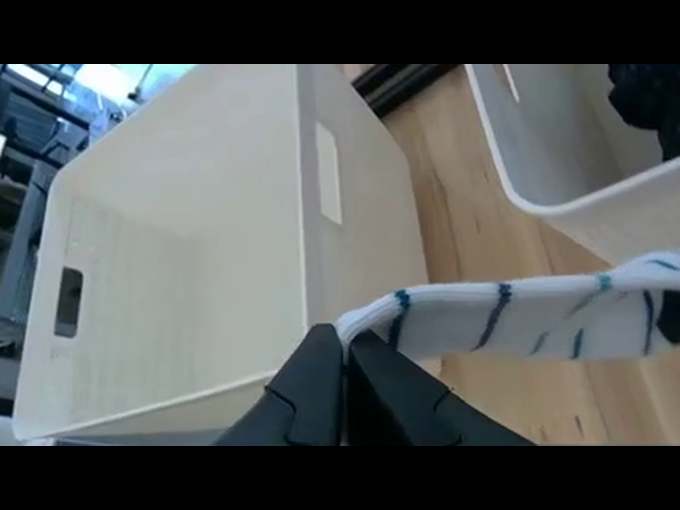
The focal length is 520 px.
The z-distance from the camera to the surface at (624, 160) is 40.4 cm.
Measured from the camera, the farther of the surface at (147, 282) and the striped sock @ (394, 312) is the surface at (147, 282).
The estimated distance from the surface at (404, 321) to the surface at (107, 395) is 51.8 cm.
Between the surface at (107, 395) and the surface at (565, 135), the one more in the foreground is the surface at (565, 135).
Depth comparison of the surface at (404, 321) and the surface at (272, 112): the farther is the surface at (272, 112).
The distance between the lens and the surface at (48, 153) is 366.5 cm.
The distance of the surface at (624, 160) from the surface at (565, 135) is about 9.3 cm.
